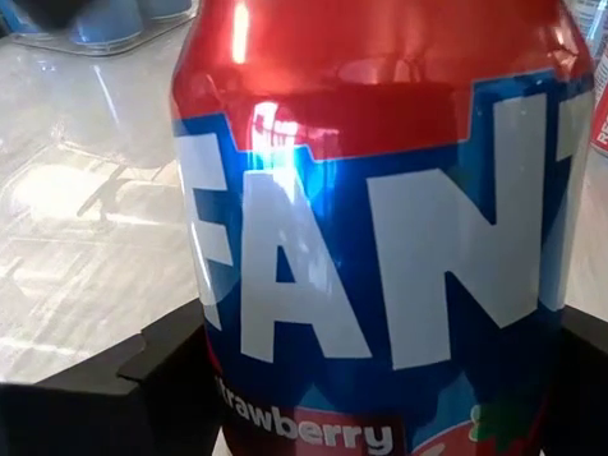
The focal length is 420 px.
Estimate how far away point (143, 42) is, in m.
0.393
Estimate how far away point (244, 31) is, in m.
0.055
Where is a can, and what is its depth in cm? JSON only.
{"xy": [381, 132], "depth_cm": 5.1}
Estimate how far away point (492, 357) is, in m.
0.059
